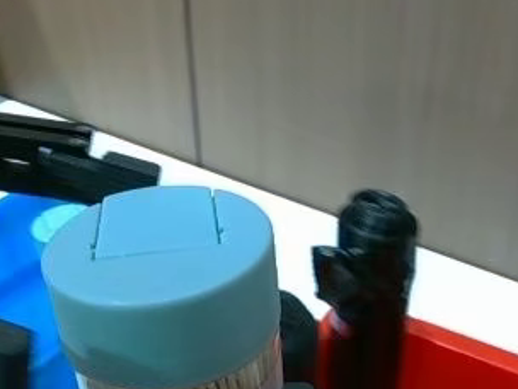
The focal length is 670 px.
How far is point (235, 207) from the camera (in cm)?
13.8
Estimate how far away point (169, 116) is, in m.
0.714
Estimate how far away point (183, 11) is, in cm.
63.2
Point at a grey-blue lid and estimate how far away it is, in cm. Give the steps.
Location: (161, 275)
Opposite edges: (53, 304), (275, 272)
Size in pixels = sqrt((275 - 53)^2 + (304 - 272)^2) = 224 px
Physical size: about 4.2 cm
Depth = focal length * physical size / size in pixels = 670 * 4.2 / 224 = 12.6 cm
